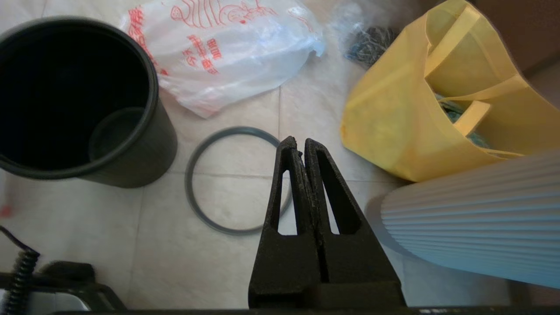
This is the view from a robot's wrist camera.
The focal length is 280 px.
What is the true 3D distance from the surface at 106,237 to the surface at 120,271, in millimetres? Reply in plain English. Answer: Straight-line distance, the surface at 106,237 to the surface at 120,271: 79 millimetres.
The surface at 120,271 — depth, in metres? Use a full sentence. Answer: The distance between the lens and the surface at 120,271 is 0.592 metres.
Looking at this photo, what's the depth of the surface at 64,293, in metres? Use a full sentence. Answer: The camera is separated from the surface at 64,293 by 0.353 metres.
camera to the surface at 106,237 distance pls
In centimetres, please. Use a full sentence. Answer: The camera sees the surface at 106,237 at a depth of 60.1 centimetres.
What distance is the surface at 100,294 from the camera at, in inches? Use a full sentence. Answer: The surface at 100,294 appears at a camera distance of 15.2 inches.
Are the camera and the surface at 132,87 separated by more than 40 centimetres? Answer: Yes.
